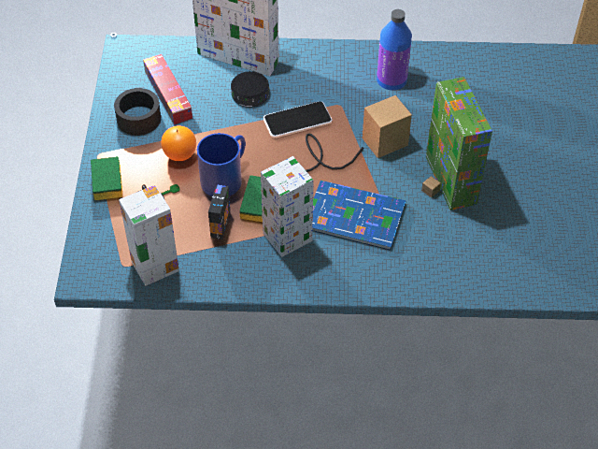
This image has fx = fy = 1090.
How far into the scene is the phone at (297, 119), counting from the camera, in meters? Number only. 2.40
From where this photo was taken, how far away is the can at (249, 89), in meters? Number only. 2.41
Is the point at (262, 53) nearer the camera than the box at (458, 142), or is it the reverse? box at (458, 142)
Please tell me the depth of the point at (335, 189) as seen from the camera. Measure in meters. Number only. 2.27
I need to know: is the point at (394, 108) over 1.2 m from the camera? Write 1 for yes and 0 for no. 1
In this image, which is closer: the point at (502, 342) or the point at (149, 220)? point at (149, 220)
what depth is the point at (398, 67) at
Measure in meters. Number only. 2.41
